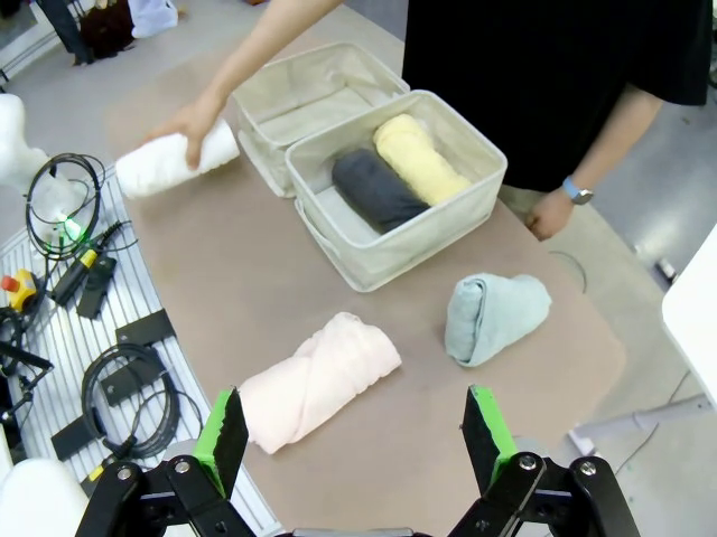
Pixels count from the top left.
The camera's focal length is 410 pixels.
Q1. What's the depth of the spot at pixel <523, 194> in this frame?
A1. ~81.2 centimeters.

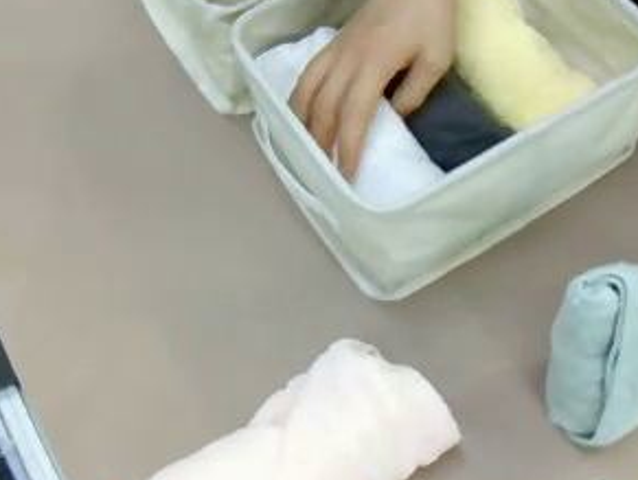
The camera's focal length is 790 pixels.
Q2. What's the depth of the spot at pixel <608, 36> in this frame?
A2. ~60.9 centimeters.

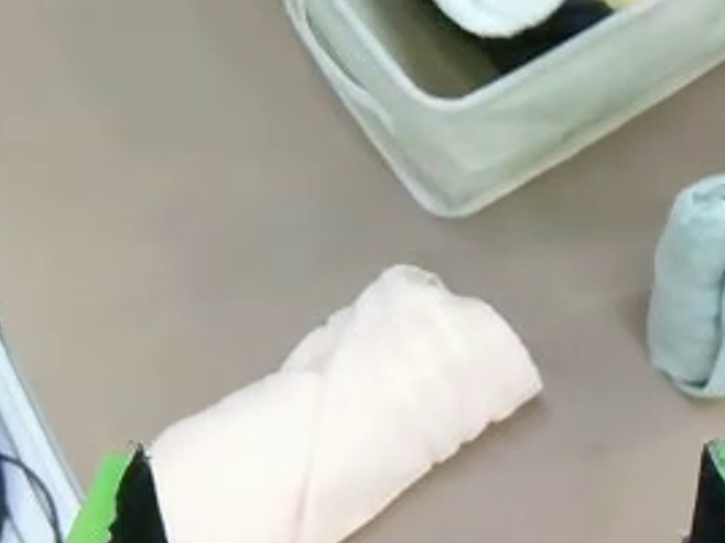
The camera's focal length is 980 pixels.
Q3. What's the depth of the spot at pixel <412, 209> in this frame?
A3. ~63.2 centimeters.

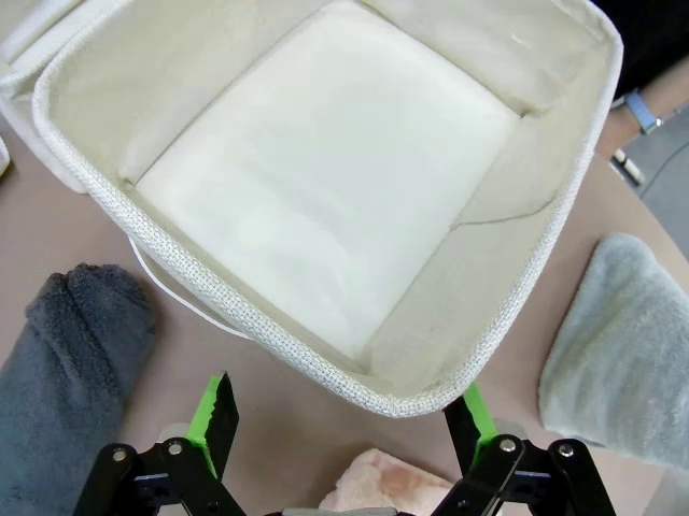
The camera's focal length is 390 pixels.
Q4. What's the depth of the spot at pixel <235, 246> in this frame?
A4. ~24.9 centimeters.

